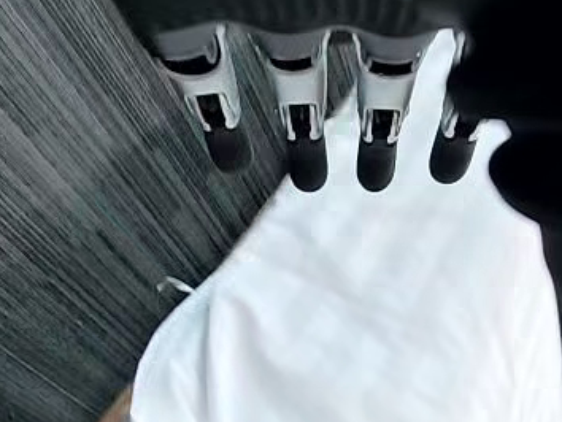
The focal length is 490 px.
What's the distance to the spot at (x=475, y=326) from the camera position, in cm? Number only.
39.4
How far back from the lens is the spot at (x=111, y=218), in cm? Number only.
85.6
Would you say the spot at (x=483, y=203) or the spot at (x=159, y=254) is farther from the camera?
spot at (x=159, y=254)
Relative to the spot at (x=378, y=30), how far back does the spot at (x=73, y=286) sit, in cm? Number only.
72.1
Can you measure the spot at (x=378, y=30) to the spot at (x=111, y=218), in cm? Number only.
81.6
